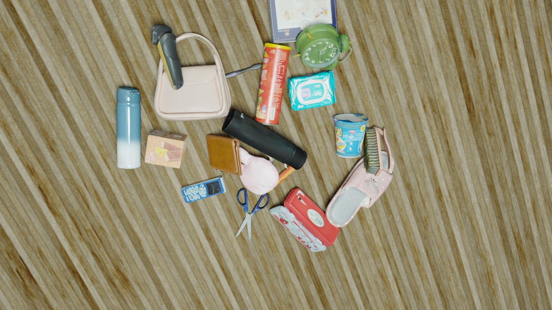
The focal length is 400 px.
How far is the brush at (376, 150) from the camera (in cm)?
113.3
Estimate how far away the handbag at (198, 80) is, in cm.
105.9
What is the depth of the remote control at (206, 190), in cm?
115.8
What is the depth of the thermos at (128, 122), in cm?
108.1
